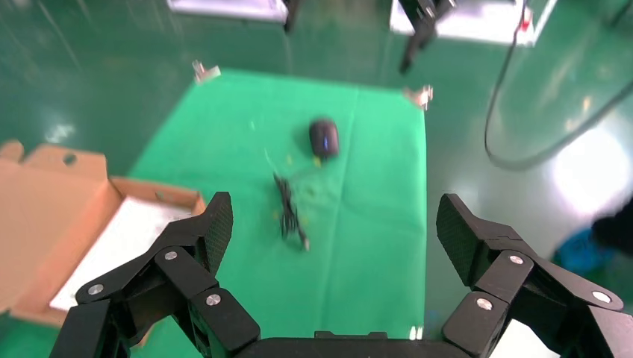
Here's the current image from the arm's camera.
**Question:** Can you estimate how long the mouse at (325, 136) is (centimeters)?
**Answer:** 8.5

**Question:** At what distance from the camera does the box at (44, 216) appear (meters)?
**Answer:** 0.531

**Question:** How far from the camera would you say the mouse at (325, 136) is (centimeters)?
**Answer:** 61.6

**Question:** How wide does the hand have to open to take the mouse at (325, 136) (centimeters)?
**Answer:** 5.3

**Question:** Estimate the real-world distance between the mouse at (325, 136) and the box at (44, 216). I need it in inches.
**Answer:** 19.4

